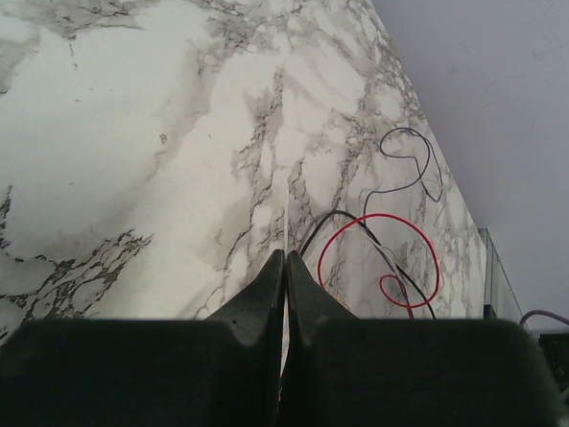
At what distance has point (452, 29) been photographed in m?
0.612

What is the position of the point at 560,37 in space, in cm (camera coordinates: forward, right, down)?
(55.8, 42.2, -26.8)

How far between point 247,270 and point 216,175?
58mm

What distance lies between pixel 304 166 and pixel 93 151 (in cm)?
16.3

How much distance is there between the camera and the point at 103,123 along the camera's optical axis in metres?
0.175

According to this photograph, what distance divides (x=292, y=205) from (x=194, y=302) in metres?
0.109

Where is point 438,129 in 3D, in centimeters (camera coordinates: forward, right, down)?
(69.8, 28.9, -15.9)

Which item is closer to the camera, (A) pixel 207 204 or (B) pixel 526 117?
(A) pixel 207 204

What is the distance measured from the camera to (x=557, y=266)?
72.8 centimetres

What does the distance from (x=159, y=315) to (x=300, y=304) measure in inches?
4.04

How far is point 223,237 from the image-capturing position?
21.1cm

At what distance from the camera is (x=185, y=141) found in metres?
0.210

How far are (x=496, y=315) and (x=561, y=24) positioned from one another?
0.464 m

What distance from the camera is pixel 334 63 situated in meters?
0.396

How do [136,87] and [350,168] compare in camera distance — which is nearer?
[136,87]

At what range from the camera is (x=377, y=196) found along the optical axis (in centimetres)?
38.4

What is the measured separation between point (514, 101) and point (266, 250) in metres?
0.599

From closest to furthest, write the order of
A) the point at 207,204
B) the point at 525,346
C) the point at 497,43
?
1. the point at 525,346
2. the point at 207,204
3. the point at 497,43

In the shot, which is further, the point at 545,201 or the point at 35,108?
the point at 545,201

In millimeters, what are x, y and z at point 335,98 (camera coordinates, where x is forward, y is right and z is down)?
(374, 51, -115)

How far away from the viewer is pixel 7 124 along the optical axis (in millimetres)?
144

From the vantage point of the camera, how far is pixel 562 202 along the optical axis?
0.668 metres

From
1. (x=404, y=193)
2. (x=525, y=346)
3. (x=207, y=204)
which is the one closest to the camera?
(x=525, y=346)
